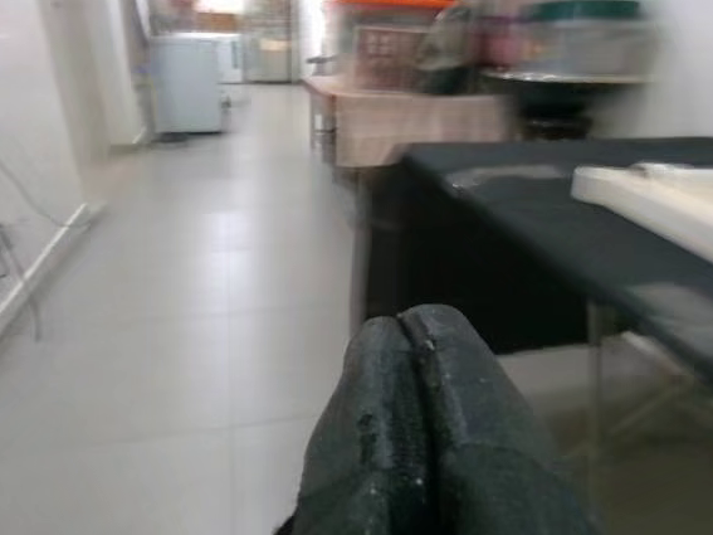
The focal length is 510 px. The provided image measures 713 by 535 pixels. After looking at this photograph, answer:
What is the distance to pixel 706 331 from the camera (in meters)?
0.368

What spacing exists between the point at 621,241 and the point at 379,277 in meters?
0.545

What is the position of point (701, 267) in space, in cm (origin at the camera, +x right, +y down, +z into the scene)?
(32.6, 0.0, 47.1)

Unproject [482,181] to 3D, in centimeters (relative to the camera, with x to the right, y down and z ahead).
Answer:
(17.4, -11.7, 69.6)

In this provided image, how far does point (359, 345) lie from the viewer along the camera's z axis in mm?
83

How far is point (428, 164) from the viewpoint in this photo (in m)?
0.795

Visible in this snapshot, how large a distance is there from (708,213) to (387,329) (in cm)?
54.4

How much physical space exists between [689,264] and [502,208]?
0.207m

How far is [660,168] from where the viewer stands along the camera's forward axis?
62.7 cm

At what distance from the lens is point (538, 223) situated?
0.564 meters

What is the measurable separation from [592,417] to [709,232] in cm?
39.2

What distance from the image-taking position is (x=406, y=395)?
0.069 metres

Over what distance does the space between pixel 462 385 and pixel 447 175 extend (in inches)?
27.29

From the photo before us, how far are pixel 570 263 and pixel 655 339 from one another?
4.66 inches

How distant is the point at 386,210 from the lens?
3.106ft

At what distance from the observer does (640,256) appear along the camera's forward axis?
0.492 meters

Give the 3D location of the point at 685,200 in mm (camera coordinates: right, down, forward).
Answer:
(360, -73, 545)

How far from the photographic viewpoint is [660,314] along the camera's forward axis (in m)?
0.391
